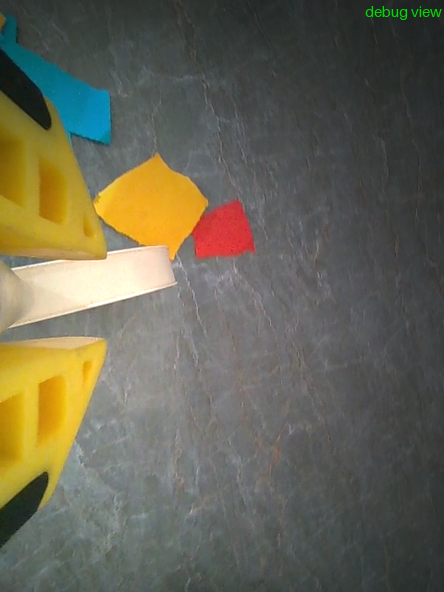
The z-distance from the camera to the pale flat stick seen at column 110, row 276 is 6.4in.
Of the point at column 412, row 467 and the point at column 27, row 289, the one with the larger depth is the point at column 412, row 467.
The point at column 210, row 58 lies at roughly 10.5in from the camera.
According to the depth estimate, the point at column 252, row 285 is 11.3in from the camera.
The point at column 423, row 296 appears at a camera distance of 13.7in.
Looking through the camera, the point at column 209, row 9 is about 10.4in away.
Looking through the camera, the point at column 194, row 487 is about 11.1in away.
